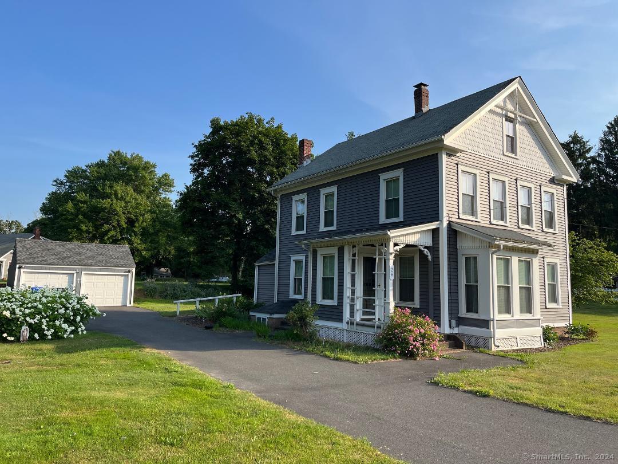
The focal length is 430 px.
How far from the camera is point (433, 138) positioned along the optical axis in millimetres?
12828

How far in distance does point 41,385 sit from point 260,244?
2441 centimetres

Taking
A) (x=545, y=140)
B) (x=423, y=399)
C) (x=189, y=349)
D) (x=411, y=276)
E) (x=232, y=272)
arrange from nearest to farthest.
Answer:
(x=423, y=399) → (x=189, y=349) → (x=411, y=276) → (x=545, y=140) → (x=232, y=272)

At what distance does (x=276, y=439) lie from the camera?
16.2 feet

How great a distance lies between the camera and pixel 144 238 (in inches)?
1852

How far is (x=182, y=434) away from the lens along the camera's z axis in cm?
502

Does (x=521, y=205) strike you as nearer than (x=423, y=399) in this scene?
No

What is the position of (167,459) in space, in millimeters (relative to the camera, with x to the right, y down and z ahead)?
(-1449, 2321, 4348)

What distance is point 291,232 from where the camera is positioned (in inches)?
759

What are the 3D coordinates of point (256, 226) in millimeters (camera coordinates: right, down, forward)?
(-3925, -407, 31859)

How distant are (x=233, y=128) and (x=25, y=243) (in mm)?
15964

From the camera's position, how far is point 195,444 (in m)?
4.73

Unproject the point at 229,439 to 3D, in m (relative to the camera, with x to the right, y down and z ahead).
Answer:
(-0.92, 2.39, 4.89)

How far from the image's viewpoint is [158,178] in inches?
2258

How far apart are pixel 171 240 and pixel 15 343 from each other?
124ft

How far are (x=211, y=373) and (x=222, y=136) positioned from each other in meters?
25.7

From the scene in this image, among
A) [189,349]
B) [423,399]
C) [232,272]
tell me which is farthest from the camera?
[232,272]

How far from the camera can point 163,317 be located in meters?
21.4

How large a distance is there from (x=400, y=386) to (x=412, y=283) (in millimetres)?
6351

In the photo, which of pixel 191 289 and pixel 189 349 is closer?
pixel 189 349

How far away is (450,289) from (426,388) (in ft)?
18.2

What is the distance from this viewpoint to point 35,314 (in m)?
13.1

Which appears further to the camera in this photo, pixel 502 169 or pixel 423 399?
pixel 502 169
